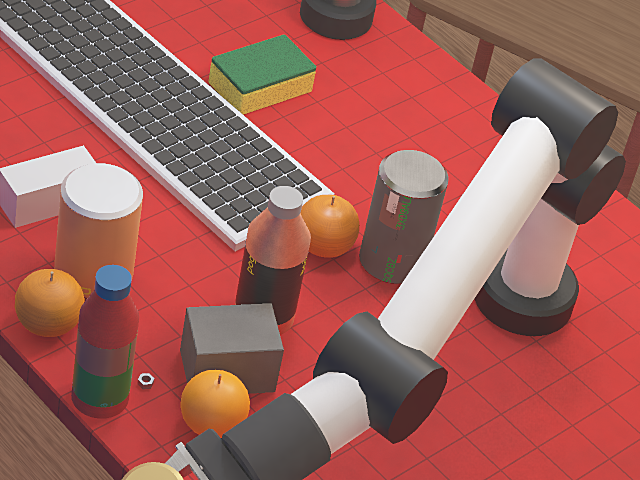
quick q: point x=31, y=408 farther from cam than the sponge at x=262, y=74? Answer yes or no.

yes

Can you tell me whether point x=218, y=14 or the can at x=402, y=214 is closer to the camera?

can at x=402, y=214

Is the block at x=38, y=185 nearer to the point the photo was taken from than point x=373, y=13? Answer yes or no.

yes

